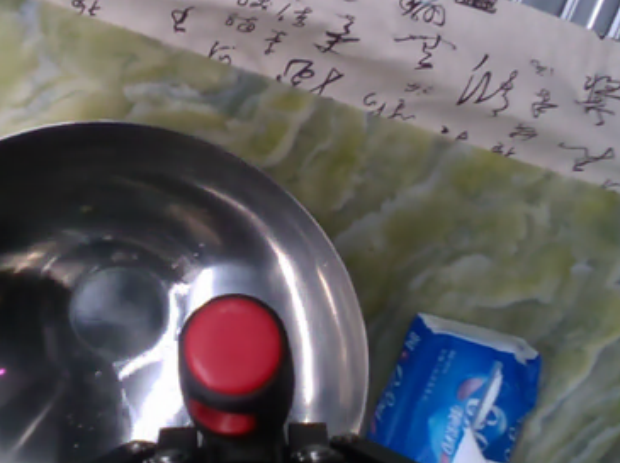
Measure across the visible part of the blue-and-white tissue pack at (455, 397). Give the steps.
Real size ≈ 9.8 cm
Endpoints: (393, 377), (522, 420)
Size in the image = sqrt((522 - 393)^2 + (420 - 377)^2) = 136 px
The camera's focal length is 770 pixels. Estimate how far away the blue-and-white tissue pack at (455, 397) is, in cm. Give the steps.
Depth = focal length * real size / size in the image = 770 * 9.8 / 136 = 55.5 cm
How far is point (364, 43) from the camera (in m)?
0.491
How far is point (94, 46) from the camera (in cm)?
49.4
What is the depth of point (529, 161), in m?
0.560
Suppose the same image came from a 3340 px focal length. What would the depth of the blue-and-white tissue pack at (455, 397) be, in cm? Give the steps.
Depth = focal length * real size / size in the image = 3340 * 9.8 / 136 = 240.7 cm
